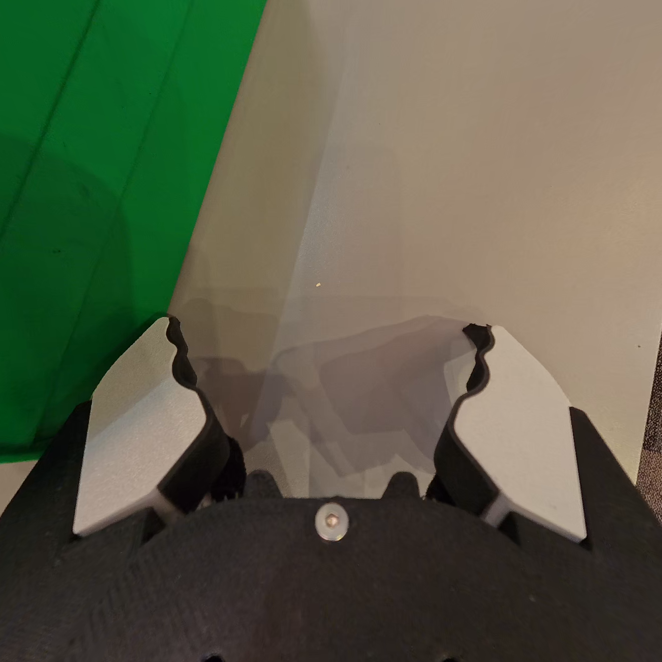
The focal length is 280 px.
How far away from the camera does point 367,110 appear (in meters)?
0.15

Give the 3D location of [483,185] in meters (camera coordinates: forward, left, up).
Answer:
(0.145, -0.079, 0.076)

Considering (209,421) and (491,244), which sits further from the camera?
(491,244)

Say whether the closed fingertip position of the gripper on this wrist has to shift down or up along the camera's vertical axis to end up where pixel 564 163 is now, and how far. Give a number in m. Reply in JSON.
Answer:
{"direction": "up", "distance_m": 0.078}

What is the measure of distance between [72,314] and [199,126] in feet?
0.32

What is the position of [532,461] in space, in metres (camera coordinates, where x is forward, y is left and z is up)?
(0.064, -0.046, -0.030)

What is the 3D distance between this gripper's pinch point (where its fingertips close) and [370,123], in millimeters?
103

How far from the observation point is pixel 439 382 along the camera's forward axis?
0.13m

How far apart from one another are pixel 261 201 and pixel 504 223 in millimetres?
125

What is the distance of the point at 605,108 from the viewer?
150 millimetres

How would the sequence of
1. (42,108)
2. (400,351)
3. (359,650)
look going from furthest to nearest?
(400,351) > (42,108) > (359,650)

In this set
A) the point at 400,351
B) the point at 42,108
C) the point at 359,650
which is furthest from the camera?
the point at 400,351

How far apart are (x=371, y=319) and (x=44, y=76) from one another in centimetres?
12.3

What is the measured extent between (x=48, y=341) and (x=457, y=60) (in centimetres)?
22.5

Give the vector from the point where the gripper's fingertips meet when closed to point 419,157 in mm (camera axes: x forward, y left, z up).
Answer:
(3, -46, 82)

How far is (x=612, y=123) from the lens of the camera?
14.9cm

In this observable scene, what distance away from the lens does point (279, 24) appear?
0.15 meters

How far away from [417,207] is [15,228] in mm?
147

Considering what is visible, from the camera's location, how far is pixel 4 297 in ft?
0.21

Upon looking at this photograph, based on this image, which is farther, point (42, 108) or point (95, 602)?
point (42, 108)

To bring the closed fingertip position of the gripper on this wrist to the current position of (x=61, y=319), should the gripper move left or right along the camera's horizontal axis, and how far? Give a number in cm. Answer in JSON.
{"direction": "left", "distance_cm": 7.8}

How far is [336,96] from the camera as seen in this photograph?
0.491ft

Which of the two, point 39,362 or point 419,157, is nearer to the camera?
point 39,362

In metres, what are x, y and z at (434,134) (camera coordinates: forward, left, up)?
(0.148, -0.055, 0.105)

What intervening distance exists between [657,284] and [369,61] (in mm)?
190

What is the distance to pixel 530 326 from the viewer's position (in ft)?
0.45

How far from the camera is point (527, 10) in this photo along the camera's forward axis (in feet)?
0.52
